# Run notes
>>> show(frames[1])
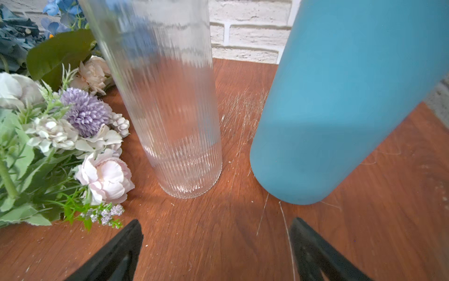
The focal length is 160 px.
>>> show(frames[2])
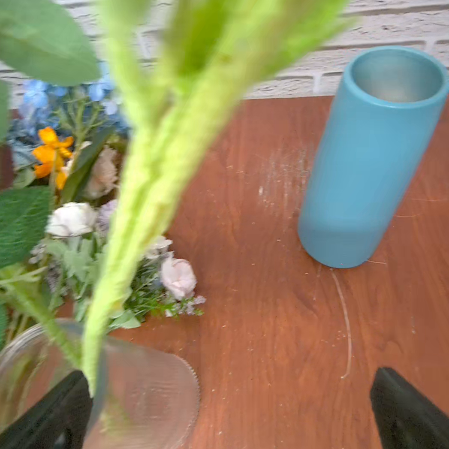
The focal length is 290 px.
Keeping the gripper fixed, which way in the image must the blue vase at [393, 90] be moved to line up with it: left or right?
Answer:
Left
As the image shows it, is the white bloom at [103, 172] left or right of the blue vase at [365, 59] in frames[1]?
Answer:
Left
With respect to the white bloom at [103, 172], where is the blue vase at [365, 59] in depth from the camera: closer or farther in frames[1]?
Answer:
Closer
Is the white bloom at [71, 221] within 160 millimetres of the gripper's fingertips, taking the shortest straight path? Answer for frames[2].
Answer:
Nope
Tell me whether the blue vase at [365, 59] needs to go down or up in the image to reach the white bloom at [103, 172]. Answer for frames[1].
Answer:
Down
